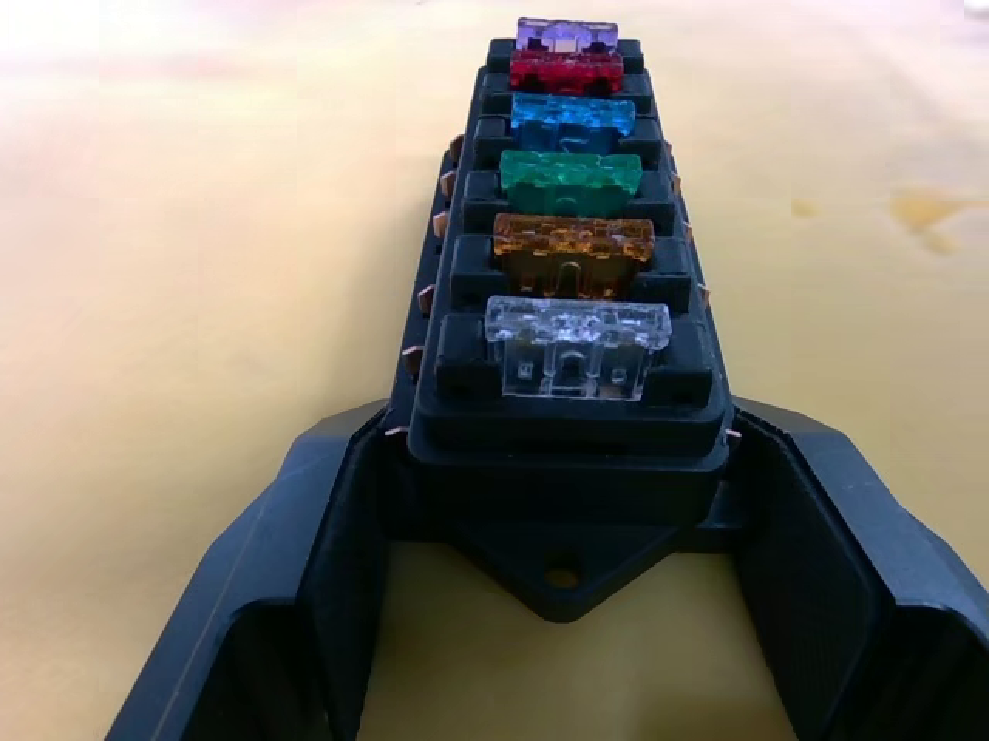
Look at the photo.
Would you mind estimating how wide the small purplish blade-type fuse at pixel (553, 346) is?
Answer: 1.2 centimetres
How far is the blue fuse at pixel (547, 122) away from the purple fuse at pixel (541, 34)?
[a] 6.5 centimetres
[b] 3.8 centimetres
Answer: [b] 3.8 centimetres
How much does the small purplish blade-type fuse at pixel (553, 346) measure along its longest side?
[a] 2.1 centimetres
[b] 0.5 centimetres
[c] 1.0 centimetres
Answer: [a] 2.1 centimetres
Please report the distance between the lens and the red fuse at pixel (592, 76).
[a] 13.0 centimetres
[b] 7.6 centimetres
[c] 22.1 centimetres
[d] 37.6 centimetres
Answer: [a] 13.0 centimetres
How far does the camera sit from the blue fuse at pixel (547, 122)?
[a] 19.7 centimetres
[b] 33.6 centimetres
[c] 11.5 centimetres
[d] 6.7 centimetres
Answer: [c] 11.5 centimetres
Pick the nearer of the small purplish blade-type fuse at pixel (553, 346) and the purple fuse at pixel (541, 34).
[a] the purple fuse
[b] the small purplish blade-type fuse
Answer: [b] the small purplish blade-type fuse
